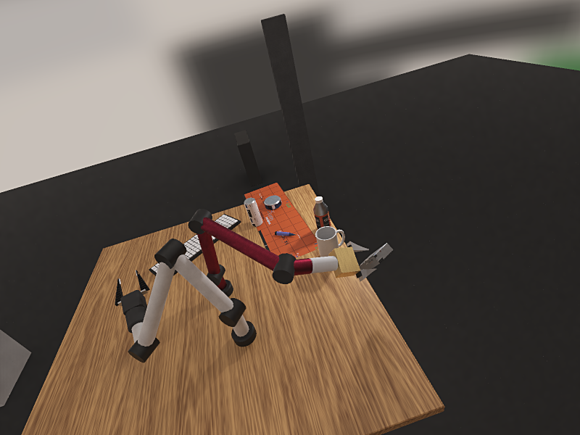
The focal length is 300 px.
Query: Is the point at <24, 420> farther from the camera than the point at <318, 236>, or is it the other way around?
Result: point at <24, 420>
Query: Is the can seen at <272, 202> farther from the camera than the mug seen at <330, 243>, or is it the other way around?
Result: can
Query: Is the point at <252, 225> farther from the camera than the box seen at <376, 257>, or is it the other way around?
Result: point at <252, 225>
Query: Is the point at <289, 362> farther from the camera than the point at <546, 379>, or is it the other way around?
Result: point at <546, 379>
Query: Tell me if the point at <219, 286> is nearer to the camera than 2000 millimetres. (yes/no)
Result: Yes
Query: In the actual world, the can seen at <272, 202> is how far from the box seen at <376, 257>, in millimeters?
Result: 742
Query: distance from camera to the point at <575, 434>, in millimeters?
Result: 1233
